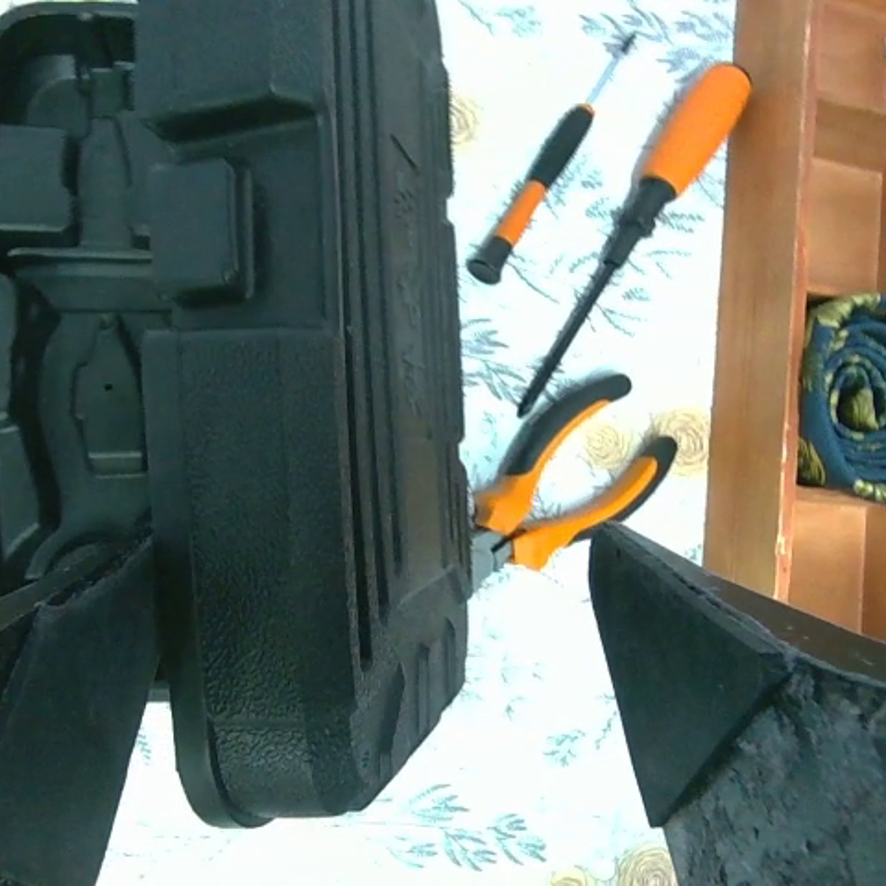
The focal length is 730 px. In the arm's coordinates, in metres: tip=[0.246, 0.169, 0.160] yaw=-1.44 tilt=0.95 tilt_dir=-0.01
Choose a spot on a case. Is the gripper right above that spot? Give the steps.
Case: at (207, 253)
Spot straight below the gripper: (381, 541)
Error right in the picture ≈ -0.035 m
Error up in the picture ≈ 0.050 m
Picture right, in the arm's axes = (cos(yaw), sin(yaw)) = (cos(-1.44), sin(-1.44)) = (0.130, -0.991)
Picture up, in the arm's axes = (-sin(yaw), cos(yaw)) = (0.991, 0.130)
Move = error right * picture right + error up * picture up = -0.035 * (0.130, -0.991) + 0.050 * (0.991, 0.130) = (0.045, 0.041) m
Goal = tip + move = (0.246, 0.169) + (0.045, 0.041) = (0.291, 0.210) m
Length of the move = sqrt(0.045^2 + 0.041^2) = 0.061 m
Lined up (within 0.02 m)? 0.061 >= 0.02, so no
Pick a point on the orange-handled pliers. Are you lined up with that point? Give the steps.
Orange-handled pliers: at (502, 536)
Spot straight below the gripper: (381, 541)
Error right in the picture ≈ 0.077 m
Error up in the picture ≈ -0.008 m
Picture right, in the arm's axes = (cos(yaw), sin(yaw)) = (cos(-1.44), sin(-1.44)) = (0.130, -0.991)
Picture up, in the arm's axes = (-sin(yaw), cos(yaw)) = (0.991, 0.130)
Move = error right * picture right + error up * picture up = 0.077 * (0.130, -0.991) + (-0.008) * (0.991, 0.130) = (0.002, -0.077) m
Goal = tip + move = (0.246, 0.169) + (0.002, -0.077) = (0.248, 0.092) m
Length of the move = sqrt(0.002^2 + (-0.077)^2) = 0.077 m
Lined up (within 0.02 m)? 0.077 >= 0.02, so no
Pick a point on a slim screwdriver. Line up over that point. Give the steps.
Slim screwdriver: at (565, 139)
Spot straight below the gripper: (381, 541)
Error right in the picture ≈ 0.110 m
Error up in the picture ≈ 0.167 m
Picture right, in the arm's axes = (cos(yaw), sin(yaw)) = (cos(-1.44), sin(-1.44)) = (0.130, -0.991)
Picture up, in the arm's axes = (-sin(yaw), cos(yaw)) = (0.991, 0.130)
Move = error right * picture right + error up * picture up = 0.110 * (0.130, -0.991) + 0.167 * (0.991, 0.130) = (0.180, -0.087) m
Goal = tip + move = (0.246, 0.169) + (0.180, -0.087) = (0.426, 0.082) m
Length of the move = sqrt(0.180^2 + (-0.087)^2) = 0.200 m
Lined up before the move (within 0.02 m)? 0.200 >= 0.02, so no
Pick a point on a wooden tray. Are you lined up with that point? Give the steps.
Wooden tray: at (848, 167)
Spot straight below the gripper: (381, 541)
Error right in the picture ≈ 0.266 m
Error up in the picture ≈ 0.172 m
Picture right, in the arm's axes = (cos(yaw), sin(yaw)) = (cos(-1.44), sin(-1.44)) = (0.130, -0.991)
Picture up, in the arm's axes = (-sin(yaw), cos(yaw)) = (0.991, 0.130)
Move = error right * picture right + error up * picture up = 0.266 * (0.130, -0.991) + 0.172 * (0.991, 0.130) = (0.205, -0.241) m
Goal = tip + move = (0.246, 0.169) + (0.205, -0.241) = (0.451, -0.072) m
Length of the move = sqrt(0.205^2 + (-0.241)^2) = 0.316 m
Lined up (within 0.02 m)? 0.316 >= 0.02, so no
